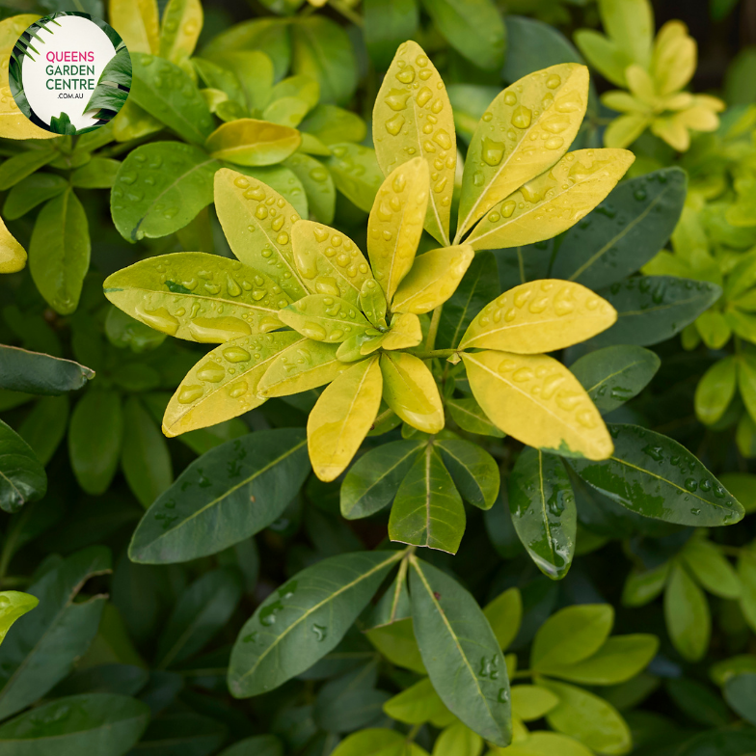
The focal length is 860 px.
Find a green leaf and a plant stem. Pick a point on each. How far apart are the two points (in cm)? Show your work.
Green leaf: at (460, 653), depth ≈ 21.7 cm
Plant stem: at (434, 328), depth ≈ 20.2 cm
Gap in the image plane ≈ 8.2 cm
Depth gap = 21.7 - 20.2 = 1.5 cm
Total distance = √(gap in the image plane² + depth gap²) = √(8.2² + 1.5²) = 8.3 cm
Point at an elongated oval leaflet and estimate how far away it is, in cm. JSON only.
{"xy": [418, 129], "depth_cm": 19.6}
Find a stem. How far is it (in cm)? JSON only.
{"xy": [432, 353], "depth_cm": 19.5}
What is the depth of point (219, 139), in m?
0.228
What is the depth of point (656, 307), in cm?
24.2
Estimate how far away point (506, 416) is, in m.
0.171
